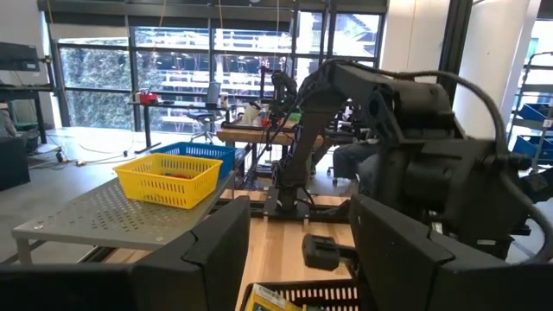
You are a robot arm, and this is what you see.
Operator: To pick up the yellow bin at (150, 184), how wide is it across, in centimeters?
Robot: 16.3
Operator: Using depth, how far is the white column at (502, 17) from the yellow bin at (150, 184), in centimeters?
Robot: 461.4
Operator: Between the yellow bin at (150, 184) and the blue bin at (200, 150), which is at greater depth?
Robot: blue bin
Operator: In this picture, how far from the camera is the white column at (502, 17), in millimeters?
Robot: 3456
